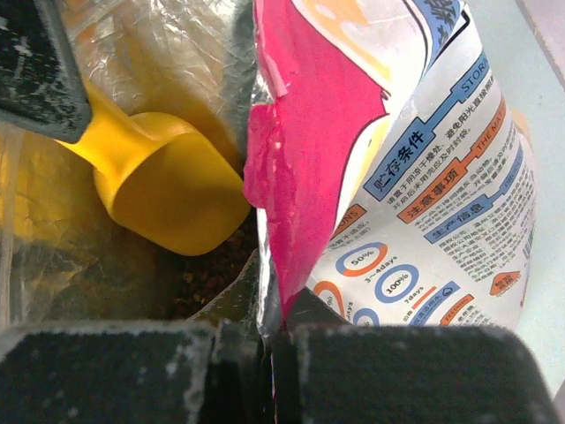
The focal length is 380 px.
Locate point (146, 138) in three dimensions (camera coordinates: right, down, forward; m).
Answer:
(-0.054, -0.029, 0.148)

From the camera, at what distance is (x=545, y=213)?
1.545ft

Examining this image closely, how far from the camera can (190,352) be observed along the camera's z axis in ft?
0.108

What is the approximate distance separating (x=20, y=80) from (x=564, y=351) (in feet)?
2.122

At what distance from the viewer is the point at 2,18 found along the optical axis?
3.39 inches

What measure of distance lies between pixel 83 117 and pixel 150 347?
10.3 centimetres

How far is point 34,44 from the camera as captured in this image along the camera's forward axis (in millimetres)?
94

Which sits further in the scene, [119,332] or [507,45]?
[507,45]

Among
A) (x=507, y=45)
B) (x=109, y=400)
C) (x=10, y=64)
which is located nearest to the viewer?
(x=109, y=400)

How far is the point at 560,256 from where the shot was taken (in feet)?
1.614

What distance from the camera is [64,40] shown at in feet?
0.327

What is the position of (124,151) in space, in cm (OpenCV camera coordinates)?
(-6.0, -2.3, 14.1)

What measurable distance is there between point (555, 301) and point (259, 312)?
1.804 ft

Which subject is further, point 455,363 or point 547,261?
point 547,261

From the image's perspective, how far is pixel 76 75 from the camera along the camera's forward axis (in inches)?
4.22

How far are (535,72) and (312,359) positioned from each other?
527 mm

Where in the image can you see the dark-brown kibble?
(207,276)

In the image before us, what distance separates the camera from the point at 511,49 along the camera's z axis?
422 mm
